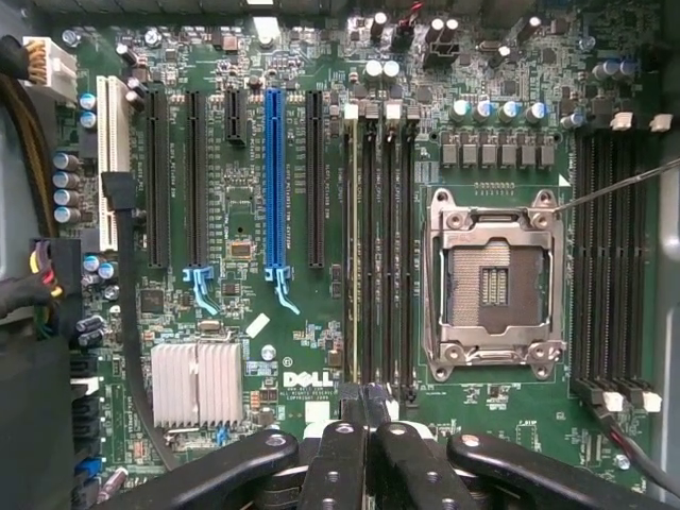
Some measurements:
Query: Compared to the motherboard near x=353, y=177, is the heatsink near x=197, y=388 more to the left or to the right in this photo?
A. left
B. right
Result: A
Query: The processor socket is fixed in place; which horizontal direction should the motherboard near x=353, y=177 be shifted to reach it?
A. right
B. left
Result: A
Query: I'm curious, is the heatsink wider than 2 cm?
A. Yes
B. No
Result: A
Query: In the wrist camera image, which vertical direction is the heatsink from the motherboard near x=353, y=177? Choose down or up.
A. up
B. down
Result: B
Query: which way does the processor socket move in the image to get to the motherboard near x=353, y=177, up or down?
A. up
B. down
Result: A
